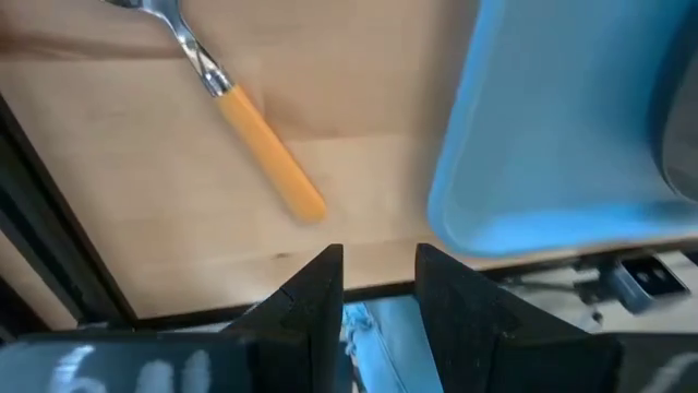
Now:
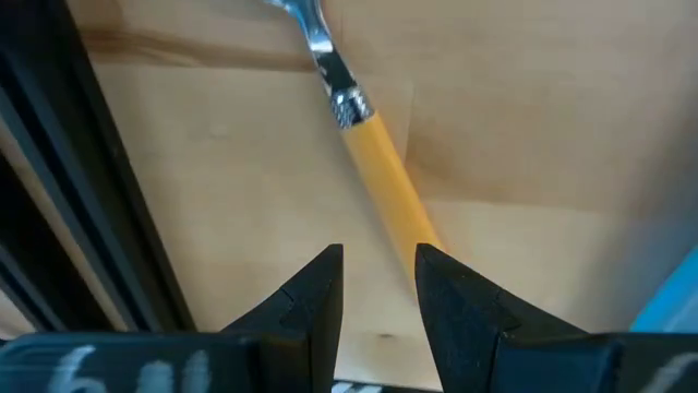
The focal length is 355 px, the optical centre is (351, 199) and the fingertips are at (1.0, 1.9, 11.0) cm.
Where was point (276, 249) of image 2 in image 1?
[182, 202]
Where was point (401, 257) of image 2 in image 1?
[280, 189]
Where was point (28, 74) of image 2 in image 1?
out of view
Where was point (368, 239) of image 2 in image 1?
[252, 180]
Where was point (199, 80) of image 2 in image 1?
[86, 71]
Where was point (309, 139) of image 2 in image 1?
[189, 109]
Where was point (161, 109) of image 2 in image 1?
[56, 97]
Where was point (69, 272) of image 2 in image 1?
out of view
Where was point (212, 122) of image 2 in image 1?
[104, 103]
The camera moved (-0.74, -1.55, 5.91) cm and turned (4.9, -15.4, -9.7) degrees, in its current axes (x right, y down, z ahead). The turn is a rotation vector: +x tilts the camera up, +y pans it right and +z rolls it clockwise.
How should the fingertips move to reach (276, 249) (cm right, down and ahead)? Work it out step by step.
In image 1: (182, 202)
Lens distortion: small
With the camera's turn undone = (182, 202) rotated by (-4.9, 15.4, 9.7) degrees = (287, 212)
Parallax in y = 212 − 249 = -37 px
Pixels from centre = 212 − 199 = 13 px
Depth = (focal length × move down − pixels from centre × move ahead) ÷ parallax = (355 × (-1.55) − 13 × 5.91) ÷ (-37) = (-550.25 − 76.83) ÷ (-37) = -627.08 ÷ (-37) = 16.9 cm
Right of the camera = (x − centre x) × depth ÷ focal length = (276 − 351) × 16.9 ÷ 355 = -3.6 cm
Down from the camera = (y − centre y) × depth ÷ focal length = (249 − 199) × 16.9 ÷ 355 = 2.4 cm
Offset = (right, down, depth) − fingertips = (-3.6, 2.4, 16.9) − (1.0, 1.9, 11.0) = (-4.6, 0.5, 5.9) cm
Would the fingertips close on that exact spot? no
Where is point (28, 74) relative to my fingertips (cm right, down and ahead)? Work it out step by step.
In image 1: out of view, so can't triangulate
Depth ≈ 10.6 cm
Right of the camera ≈ -9.8 cm
Down from the camera ≈ -3.8 cm
Offset = (right, down, depth) − fingertips = (-9.8, -3.8, 10.6) − (1.0, 1.9, 11.0) = (-10.8, -5.7, -0.4) cm
Would the fingertips close on that exact spot? no
